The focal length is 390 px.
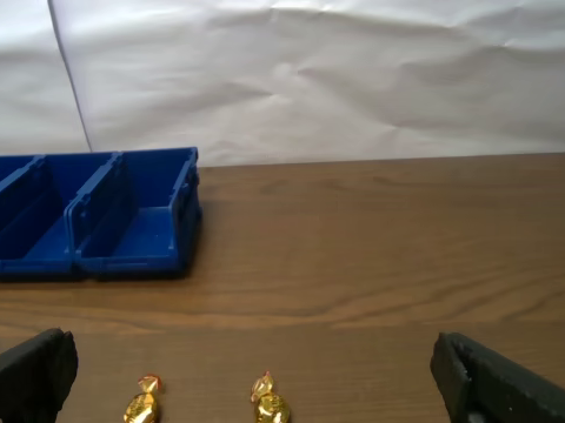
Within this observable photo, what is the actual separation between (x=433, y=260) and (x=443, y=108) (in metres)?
0.273

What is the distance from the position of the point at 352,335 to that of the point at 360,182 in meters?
0.286

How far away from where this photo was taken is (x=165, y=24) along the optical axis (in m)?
0.477

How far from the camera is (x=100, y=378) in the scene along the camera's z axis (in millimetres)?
278

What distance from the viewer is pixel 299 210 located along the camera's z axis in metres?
0.492

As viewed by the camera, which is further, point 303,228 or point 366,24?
point 366,24

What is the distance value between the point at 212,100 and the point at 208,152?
79 mm

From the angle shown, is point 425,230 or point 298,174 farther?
point 298,174

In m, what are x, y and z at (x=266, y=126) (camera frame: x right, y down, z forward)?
(-0.024, -0.122, 0.553)

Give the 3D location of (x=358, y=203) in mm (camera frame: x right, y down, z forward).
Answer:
(97, -10, 505)

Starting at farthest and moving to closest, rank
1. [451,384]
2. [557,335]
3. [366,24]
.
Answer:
1. [366,24]
2. [557,335]
3. [451,384]

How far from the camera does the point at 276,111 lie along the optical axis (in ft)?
1.777

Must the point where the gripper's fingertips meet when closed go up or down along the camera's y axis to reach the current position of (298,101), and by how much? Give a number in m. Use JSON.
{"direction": "up", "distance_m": 0.184}

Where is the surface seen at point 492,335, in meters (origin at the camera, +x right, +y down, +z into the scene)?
(0.167, 0.099, 0.316)

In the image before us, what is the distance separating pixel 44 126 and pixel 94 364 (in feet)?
1.342

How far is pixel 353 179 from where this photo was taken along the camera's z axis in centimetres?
56.6

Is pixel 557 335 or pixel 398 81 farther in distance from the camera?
pixel 398 81

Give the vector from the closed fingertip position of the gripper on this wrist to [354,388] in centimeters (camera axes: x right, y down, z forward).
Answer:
(5.7, 9.4, 17.5)

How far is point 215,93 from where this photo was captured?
20.62 inches

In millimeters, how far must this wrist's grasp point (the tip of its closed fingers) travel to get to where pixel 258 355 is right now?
215

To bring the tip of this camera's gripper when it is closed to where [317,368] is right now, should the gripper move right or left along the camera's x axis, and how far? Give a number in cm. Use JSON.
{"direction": "right", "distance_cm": 3.2}

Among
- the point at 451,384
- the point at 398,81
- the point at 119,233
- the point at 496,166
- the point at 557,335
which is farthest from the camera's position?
the point at 496,166

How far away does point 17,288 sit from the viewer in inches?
14.38

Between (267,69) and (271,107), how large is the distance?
0.051m

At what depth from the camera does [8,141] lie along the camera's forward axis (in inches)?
21.95

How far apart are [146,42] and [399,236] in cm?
39.6

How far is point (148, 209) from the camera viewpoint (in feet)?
1.576
